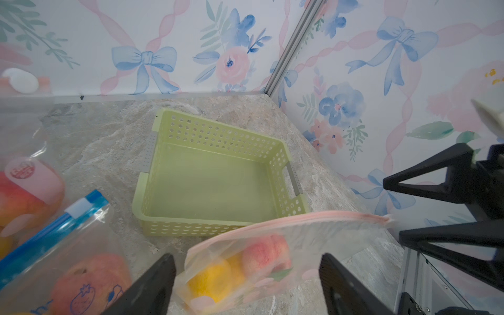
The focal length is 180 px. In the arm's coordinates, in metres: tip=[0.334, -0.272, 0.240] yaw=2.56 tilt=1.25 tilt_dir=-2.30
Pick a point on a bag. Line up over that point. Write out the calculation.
Bag: at (65, 273)
Spot straight below the gripper: (182, 307)
Gap right in the picture ≈ -0.107 m
Gap up in the picture ≈ 0.005 m
Picture right, in the arm's axes = (cos(yaw), sin(yaw)) = (cos(2.56), sin(2.56)) = (-0.836, 0.549)
Picture up, in the arm's axes = (-sin(yaw), cos(yaw)) = (-0.549, -0.836)
Move = gap right × picture right + gap up × picture up = -0.107 × (-0.836, 0.549) + 0.005 × (-0.549, -0.836) = (0.087, -0.063) m
New position = tip + move = (0.334, -0.272) + (0.087, -0.063) = (0.421, -0.335) m
Distance to move = √(0.087² + (-0.063)²) = 0.107 m
Lined up to begin with (within 0.02 m)? 0.107 ≥ 0.02, so no
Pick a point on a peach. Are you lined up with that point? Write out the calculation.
Peach: at (97, 280)
Spot straight below the gripper: (182, 307)
Gap right in the picture ≈ -0.092 m
Gap up in the picture ≈ 0.007 m
Picture right, in the arm's axes = (cos(yaw), sin(yaw)) = (cos(2.56), sin(2.56)) = (-0.836, 0.549)
Picture up, in the arm's axes = (-sin(yaw), cos(yaw)) = (-0.549, -0.836)
Move = gap right × picture right + gap up × picture up = -0.092 × (-0.836, 0.549) + 0.007 × (-0.549, -0.836) = (0.073, -0.056) m
New position = tip + move = (0.334, -0.272) + (0.073, -0.056) = (0.407, -0.328) m
Distance to move = √(0.073² + (-0.056)²) = 0.092 m
Lined up (within 0.02 m)? 0.092 ≥ 0.02, so no
